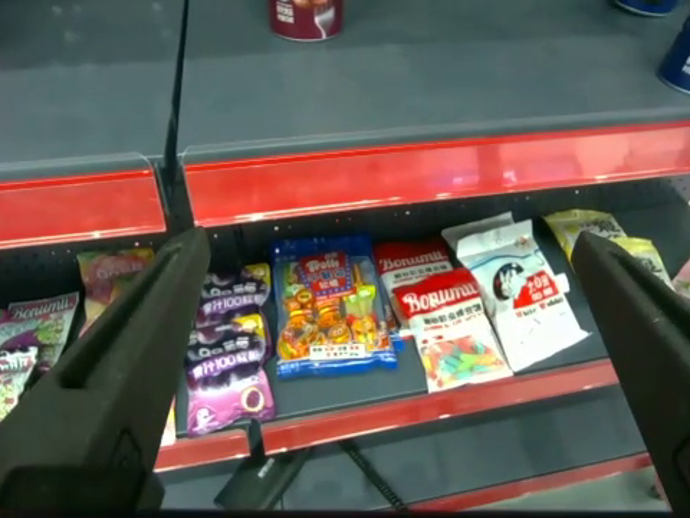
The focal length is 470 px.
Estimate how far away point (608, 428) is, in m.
1.011
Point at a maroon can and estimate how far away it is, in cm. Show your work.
Pixel: (296, 26)
Endpoints: (270, 20), (342, 20)
Apparent size = 342 - 270 = 72 px
True size ~ 6.3 cm
Distance from the camera = focal length * true size / apparent size = 470 * 6.3 / 72 = 41.1 cm
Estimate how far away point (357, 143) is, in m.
0.307
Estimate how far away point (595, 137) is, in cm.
33.4
